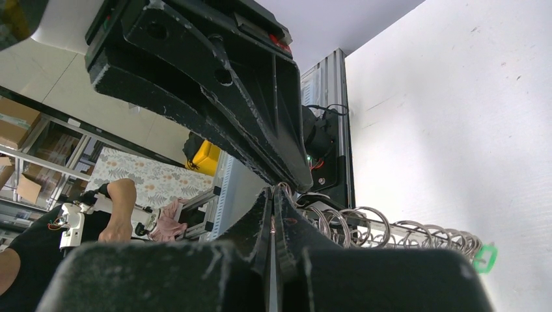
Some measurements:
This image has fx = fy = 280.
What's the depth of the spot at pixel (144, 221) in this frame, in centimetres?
105.0 cm

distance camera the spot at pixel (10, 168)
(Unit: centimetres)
219.8 cm

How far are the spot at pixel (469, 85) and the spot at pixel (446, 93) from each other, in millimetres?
33 mm

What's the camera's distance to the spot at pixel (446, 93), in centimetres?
45.1 cm

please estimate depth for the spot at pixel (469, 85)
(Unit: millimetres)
427 mm

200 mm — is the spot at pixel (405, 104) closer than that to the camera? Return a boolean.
False

